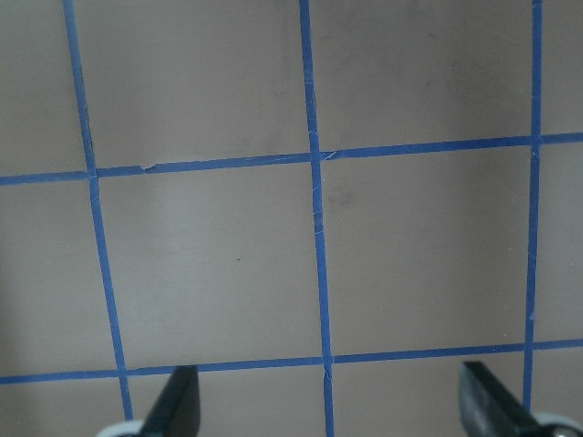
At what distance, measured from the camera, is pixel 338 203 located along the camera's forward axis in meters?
0.473

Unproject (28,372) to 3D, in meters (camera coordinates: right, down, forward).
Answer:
(-0.318, 0.186, 0.517)

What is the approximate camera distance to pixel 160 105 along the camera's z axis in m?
0.458

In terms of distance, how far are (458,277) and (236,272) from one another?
0.253 metres

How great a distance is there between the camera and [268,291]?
0.493m

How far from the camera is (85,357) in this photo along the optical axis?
512mm

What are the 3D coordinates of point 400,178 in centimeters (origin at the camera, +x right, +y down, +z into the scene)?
(11.9, -4.4, 46.7)

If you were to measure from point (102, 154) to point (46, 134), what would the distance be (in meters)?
0.064

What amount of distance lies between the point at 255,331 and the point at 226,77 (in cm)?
28.7

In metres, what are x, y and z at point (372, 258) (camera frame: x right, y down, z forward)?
(0.092, 0.045, 0.484)

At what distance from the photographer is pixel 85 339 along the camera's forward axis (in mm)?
508

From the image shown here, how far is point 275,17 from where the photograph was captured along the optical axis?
1.446 feet

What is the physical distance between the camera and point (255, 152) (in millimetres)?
465

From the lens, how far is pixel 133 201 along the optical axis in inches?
18.79

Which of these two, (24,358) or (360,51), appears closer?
(360,51)

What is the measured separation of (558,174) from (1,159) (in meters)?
0.612

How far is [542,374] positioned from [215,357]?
0.389 m

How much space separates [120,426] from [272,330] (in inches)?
9.01

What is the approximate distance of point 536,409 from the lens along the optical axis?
51.3 cm

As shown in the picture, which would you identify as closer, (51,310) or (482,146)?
(482,146)
